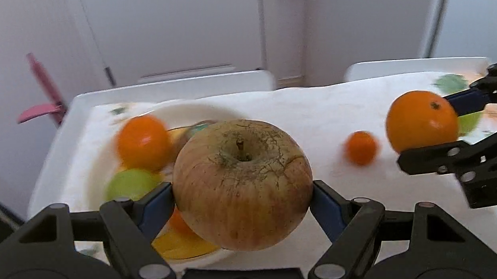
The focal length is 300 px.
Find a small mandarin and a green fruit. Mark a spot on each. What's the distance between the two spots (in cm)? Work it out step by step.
Small mandarin: at (362, 147), depth ≈ 28.8 cm
Green fruit: at (131, 183), depth ≈ 24.5 cm
Offset across the image ≈ 22.4 cm
Depth offset = 28.8 − 24.5 = 4.3 cm
Straight-line distance = √(offset across the image² + depth offset²) = √(22.4² + 4.3²) = 22.8 cm
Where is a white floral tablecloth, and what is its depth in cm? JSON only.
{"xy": [326, 115], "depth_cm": 35.7}
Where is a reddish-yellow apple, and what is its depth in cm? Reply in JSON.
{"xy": [242, 183], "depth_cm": 12.2}
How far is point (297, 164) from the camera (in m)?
0.133
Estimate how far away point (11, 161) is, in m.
0.679
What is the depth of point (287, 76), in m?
1.467
